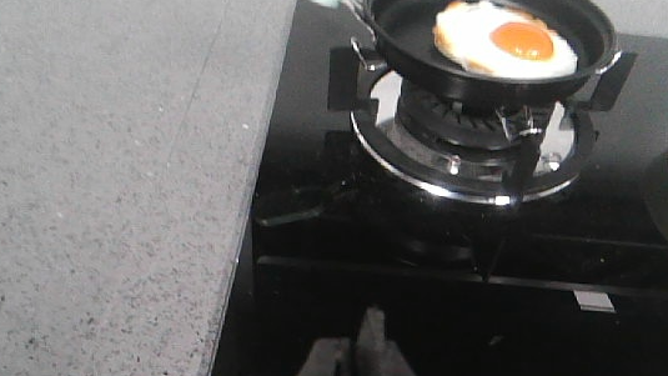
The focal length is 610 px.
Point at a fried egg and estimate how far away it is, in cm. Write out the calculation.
Pixel: (495, 40)
Opposite edges: (436, 25), (576, 60)
Size in pixels = √((576 − 436)² + (60 − 25)²) = 144 px
Actual size ≈ 9.3 cm
Distance = focal length × actual size ÷ size in pixels = 610 × 9.3 ÷ 144 = 39.4 cm
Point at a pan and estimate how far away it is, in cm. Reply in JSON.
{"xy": [401, 4], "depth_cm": 42.6}
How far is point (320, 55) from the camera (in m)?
0.51
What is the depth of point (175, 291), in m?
0.34
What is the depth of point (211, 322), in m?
0.33
